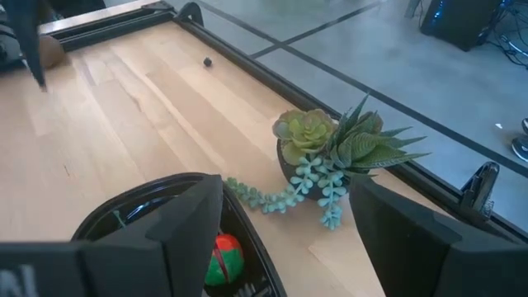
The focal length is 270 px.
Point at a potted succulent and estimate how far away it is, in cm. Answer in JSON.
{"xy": [331, 151], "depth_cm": 24.9}
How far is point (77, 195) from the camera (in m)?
0.319
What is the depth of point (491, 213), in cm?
26.8
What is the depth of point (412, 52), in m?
2.132
